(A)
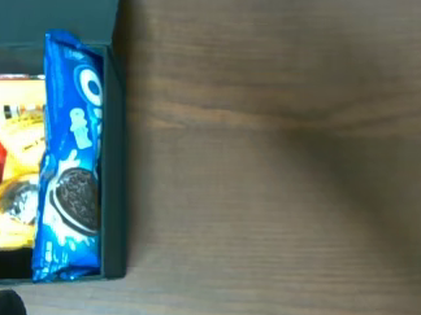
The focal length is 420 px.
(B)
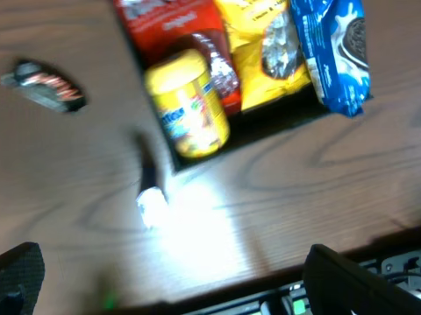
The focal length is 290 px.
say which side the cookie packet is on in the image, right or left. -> right
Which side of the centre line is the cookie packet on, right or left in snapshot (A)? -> left
